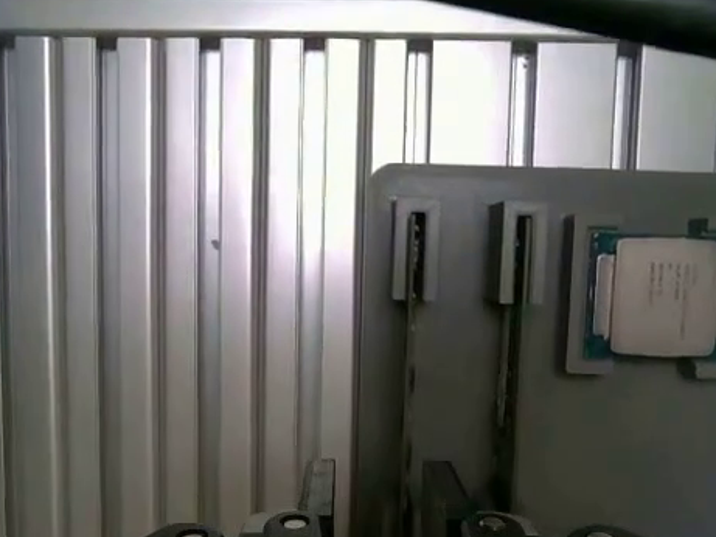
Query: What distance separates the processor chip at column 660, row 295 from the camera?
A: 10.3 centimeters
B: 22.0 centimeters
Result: B: 22.0 centimeters
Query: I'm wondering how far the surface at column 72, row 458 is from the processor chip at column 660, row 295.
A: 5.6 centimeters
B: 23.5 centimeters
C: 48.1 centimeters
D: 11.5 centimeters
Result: B: 23.5 centimeters
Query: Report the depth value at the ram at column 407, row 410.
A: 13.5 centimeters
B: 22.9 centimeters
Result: B: 22.9 centimeters
